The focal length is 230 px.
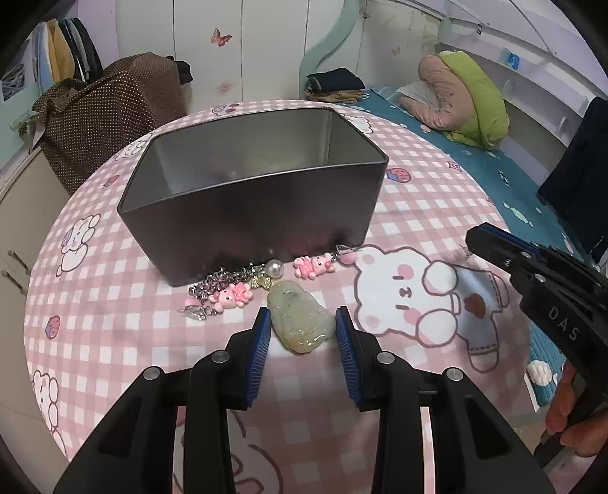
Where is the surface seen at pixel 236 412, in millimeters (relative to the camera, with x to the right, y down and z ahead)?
(-35, 79, 95)

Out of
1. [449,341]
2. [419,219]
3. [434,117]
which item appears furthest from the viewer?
[434,117]

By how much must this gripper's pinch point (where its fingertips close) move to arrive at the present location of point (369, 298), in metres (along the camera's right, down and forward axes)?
(0.039, -0.008, 0.009)

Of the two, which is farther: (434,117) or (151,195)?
(434,117)

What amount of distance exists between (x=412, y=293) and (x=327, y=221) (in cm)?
7.3

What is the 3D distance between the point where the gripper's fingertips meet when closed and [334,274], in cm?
3.5

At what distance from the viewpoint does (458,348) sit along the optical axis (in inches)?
4.59

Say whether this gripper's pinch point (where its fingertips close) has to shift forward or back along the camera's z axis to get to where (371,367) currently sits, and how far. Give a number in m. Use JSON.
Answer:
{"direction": "back", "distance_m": 0.054}

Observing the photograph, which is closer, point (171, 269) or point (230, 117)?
point (171, 269)

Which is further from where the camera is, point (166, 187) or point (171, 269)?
point (166, 187)

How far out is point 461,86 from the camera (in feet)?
2.706

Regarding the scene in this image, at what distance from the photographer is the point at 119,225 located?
171mm

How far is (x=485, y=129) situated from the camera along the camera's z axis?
0.885 meters

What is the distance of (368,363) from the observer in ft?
0.257

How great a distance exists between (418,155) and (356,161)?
0.171 metres

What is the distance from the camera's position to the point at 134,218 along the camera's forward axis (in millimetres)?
89

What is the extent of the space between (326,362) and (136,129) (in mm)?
837

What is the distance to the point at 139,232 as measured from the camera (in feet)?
0.316

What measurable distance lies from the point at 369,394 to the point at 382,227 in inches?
5.38

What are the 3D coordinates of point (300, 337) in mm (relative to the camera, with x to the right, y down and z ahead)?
(-3, 43, 117)

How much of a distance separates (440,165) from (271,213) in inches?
9.89

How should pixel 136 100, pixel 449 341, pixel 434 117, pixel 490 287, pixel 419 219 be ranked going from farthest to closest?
pixel 434 117 > pixel 136 100 > pixel 419 219 > pixel 490 287 > pixel 449 341

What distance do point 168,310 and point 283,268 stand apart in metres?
0.080

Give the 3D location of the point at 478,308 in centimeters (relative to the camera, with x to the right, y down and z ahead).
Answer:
(12.4, 3.9, 13.3)

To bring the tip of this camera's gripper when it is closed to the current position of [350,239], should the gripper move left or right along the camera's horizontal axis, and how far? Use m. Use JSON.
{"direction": "right", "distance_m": 0.030}

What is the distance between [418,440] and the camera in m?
0.041

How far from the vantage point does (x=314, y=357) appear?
0.382ft
